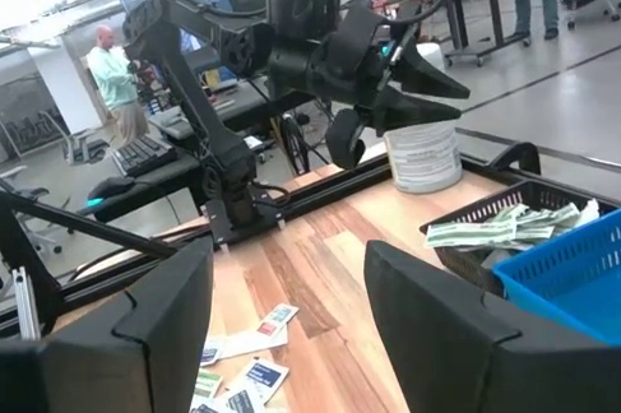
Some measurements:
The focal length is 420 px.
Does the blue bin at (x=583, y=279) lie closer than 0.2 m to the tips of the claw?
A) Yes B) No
B
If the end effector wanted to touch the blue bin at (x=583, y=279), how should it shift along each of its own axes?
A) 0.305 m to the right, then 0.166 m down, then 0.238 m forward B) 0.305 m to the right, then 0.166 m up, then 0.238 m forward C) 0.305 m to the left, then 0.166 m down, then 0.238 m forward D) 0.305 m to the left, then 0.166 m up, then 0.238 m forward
A
